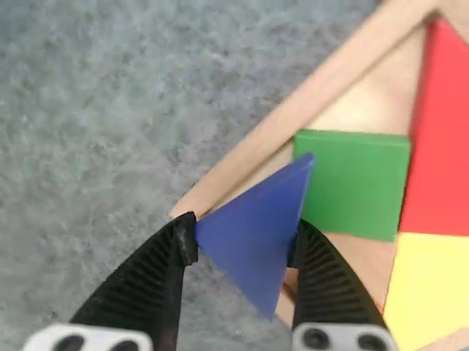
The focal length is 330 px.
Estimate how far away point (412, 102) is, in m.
0.11
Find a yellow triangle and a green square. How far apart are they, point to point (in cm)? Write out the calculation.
Yellow triangle: at (429, 289), depth ≈ 13.4 cm
Green square: at (357, 183), depth ≈ 11.9 cm
Difference across the image ≈ 5.5 cm
Depth difference = 13.4 − 11.9 = 1.5 cm
Total distance = √(difference across the image² + depth difference²) = √(5.5² + 1.5²) = 5.7 cm
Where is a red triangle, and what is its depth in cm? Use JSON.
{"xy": [444, 123], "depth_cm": 10.8}
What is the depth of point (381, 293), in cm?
13.8
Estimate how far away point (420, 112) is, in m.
0.11
